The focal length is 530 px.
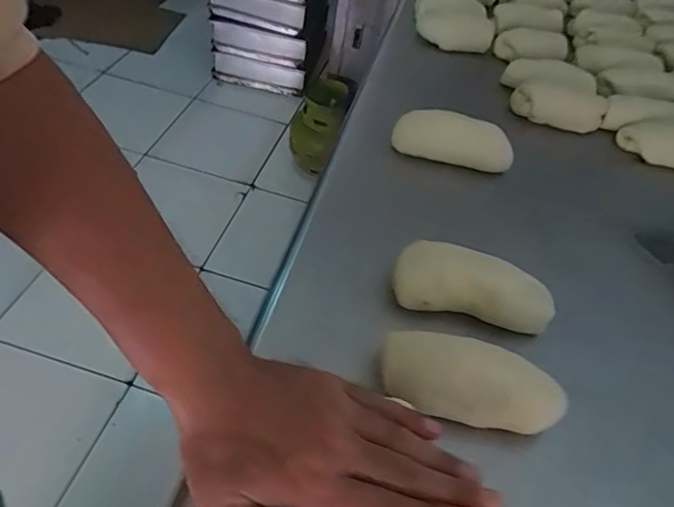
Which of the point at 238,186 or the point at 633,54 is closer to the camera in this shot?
the point at 633,54

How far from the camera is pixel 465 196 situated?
627 millimetres

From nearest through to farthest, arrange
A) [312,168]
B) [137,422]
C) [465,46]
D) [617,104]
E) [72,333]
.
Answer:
1. [617,104]
2. [465,46]
3. [137,422]
4. [72,333]
5. [312,168]

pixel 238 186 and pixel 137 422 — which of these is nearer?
pixel 137 422

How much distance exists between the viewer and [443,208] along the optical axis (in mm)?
661

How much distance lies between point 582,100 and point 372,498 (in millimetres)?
570

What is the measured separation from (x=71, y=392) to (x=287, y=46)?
1544 mm

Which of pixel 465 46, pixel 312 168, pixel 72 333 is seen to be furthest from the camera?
pixel 312 168

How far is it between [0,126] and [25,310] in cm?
136.1

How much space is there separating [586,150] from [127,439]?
1123 mm

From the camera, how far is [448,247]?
45.0 cm

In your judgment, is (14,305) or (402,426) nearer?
(402,426)

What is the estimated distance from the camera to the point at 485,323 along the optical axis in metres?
0.437

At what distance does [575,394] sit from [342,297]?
465 millimetres

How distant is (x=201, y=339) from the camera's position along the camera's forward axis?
12.07 inches

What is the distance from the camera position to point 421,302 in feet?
1.391

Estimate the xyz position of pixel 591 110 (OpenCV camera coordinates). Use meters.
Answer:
(0.312, -0.175, 0.649)

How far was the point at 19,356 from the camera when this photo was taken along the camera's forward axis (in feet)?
4.382

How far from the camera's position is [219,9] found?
2.164m

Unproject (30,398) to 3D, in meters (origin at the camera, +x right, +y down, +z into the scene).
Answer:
(-0.737, 0.347, 1.272)

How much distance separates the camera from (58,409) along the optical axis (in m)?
1.265

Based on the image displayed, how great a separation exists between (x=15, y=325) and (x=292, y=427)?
4.533 ft

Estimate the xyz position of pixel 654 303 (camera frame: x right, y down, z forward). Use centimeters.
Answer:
(29.5, 4.6, 49.2)
